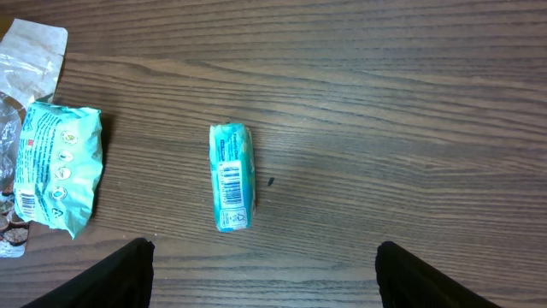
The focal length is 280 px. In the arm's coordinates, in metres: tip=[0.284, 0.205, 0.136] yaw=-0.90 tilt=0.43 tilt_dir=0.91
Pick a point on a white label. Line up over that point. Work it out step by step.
White label: at (228, 167)
Going straight down, the gripper lands at: (290, 191)
Gap right in the image ≈ -0.040 m
Gap up in the image ≈ 0.023 m
Image right, in the arm's axes = (cos(yaw), sin(yaw)) = (cos(-0.90), sin(-0.90)) = (0.622, -0.783)
Image up, in the arm's axes = (-sin(yaw), cos(yaw)) = (0.783, 0.622)
Move = gap right × image right + gap up × image up = -0.040 × (0.622, -0.783) + 0.023 × (0.783, 0.622) = (-0.007, 0.046) m
Target = tip + move = (0.284, 0.205) + (-0.007, 0.046) = (0.277, 0.251) m
Length of the move = √((-0.007)² + 0.046²) = 0.047 m
Lined up already (within 0.02 m)? 0.047 ≥ 0.02, so no
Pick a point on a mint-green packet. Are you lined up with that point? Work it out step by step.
Mint-green packet: at (231, 139)
Going straight down, the gripper lands at: (290, 191)
Gap right in the image ≈ -0.039 m
Gap up in the image ≈ 0.042 m
Image right, in the arm's axes = (cos(yaw), sin(yaw)) = (cos(-0.90), sin(-0.90)) = (0.622, -0.783)
Image up, in the arm's axes = (-sin(yaw), cos(yaw)) = (0.783, 0.622)
Move = gap right × image right + gap up × image up = -0.039 × (0.622, -0.783) + 0.042 × (0.783, 0.622) = (0.009, 0.057) m
Target = tip + move = (0.284, 0.205) + (0.009, 0.057) = (0.293, 0.262) m
Length of the move = √(0.009² + 0.057²) = 0.058 m
Lined up (within 0.02 m)? 0.058 ≥ 0.02, so no
